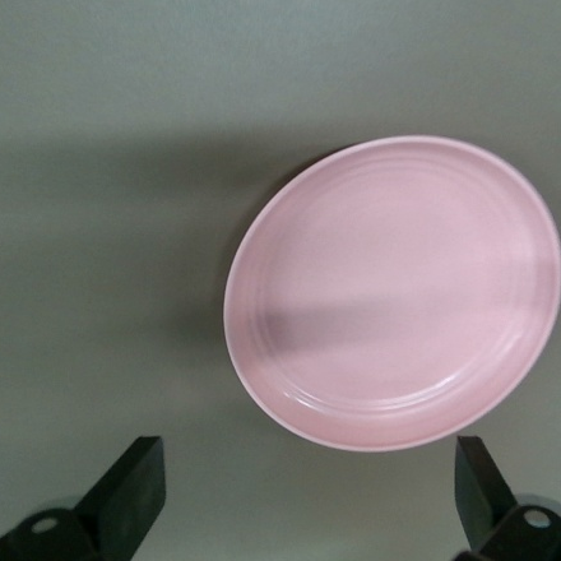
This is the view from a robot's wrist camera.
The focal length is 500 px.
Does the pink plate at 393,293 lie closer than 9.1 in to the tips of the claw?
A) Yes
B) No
A
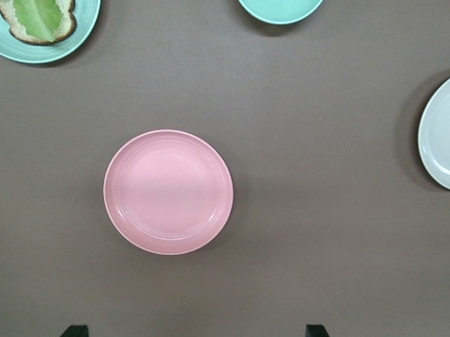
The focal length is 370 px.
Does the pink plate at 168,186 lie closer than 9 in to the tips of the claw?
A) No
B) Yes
A
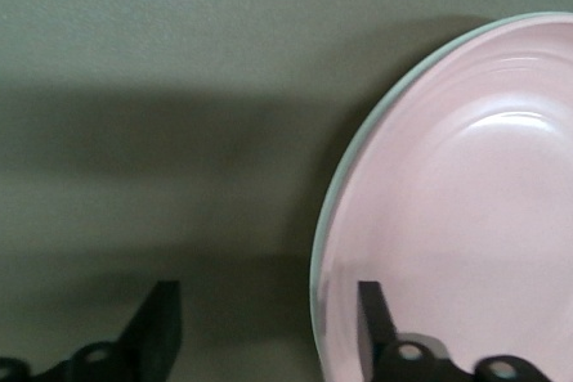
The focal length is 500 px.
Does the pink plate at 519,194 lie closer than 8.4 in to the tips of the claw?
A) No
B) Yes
B
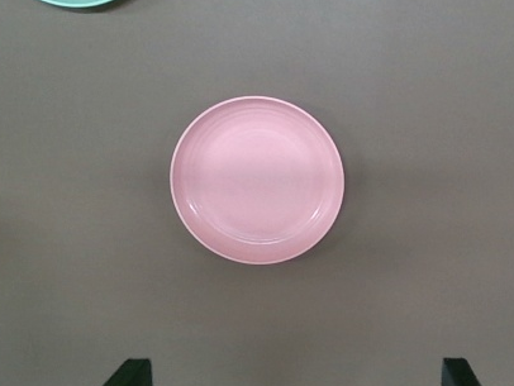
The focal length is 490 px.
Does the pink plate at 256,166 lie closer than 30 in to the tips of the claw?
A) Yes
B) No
A
